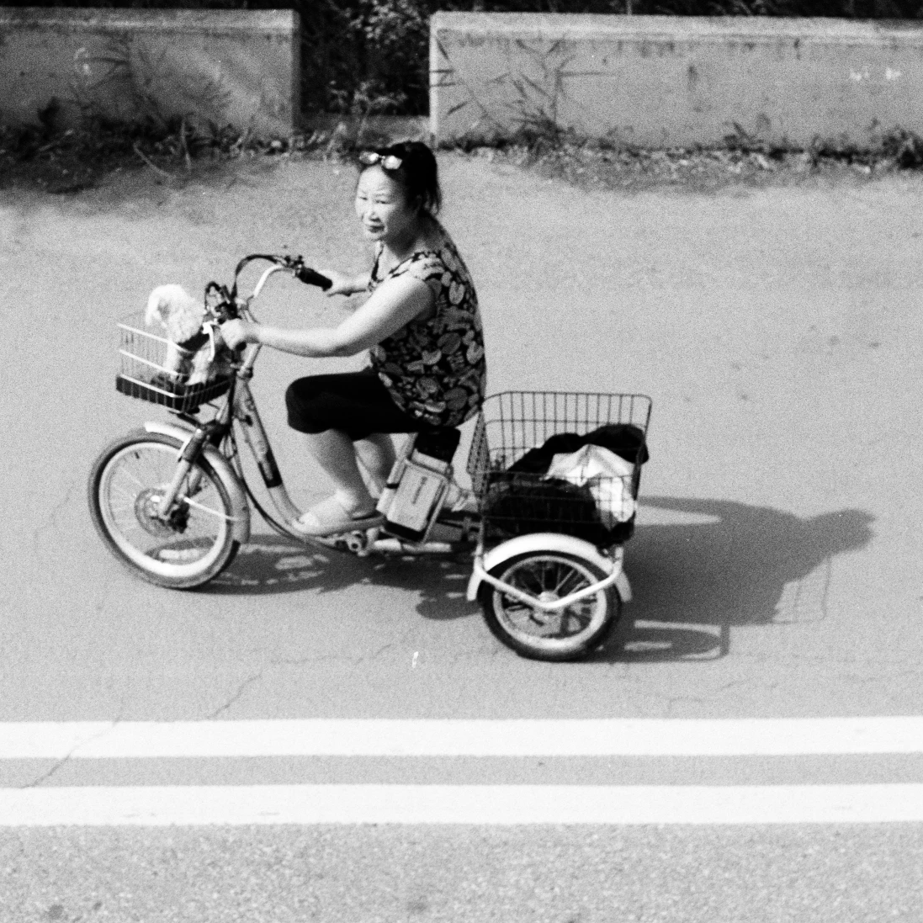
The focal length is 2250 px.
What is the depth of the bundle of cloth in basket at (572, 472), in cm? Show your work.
Opposite edges: (511, 466), (641, 465)
Physical span ~ 33.5 cm
Span in pixels = sqrt((641 - 511)**2 + (466 - 465)**2) = 130 px
Depth = focal length * physical span / span in pixels = 2250 * 33.5 / 130 = 579.8 cm
